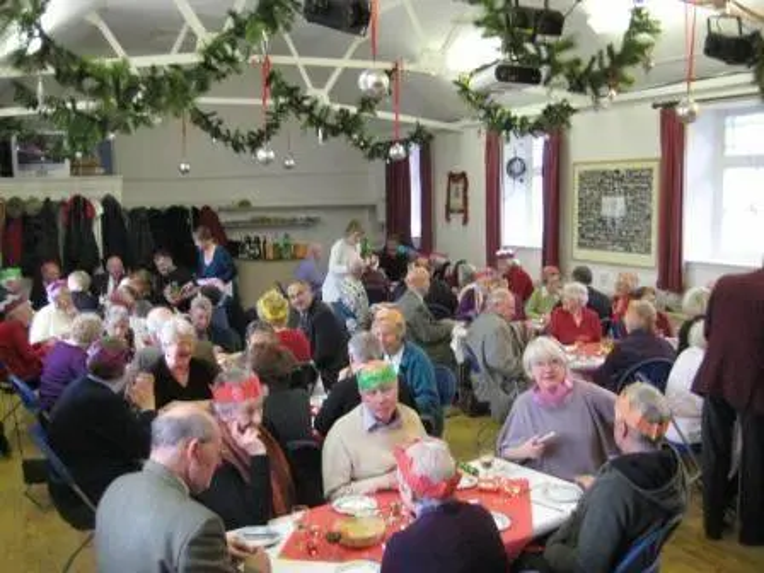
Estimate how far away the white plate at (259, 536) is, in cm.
304.7
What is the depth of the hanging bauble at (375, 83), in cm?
556.2
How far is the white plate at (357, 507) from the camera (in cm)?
331.5
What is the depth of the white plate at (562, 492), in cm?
337.3
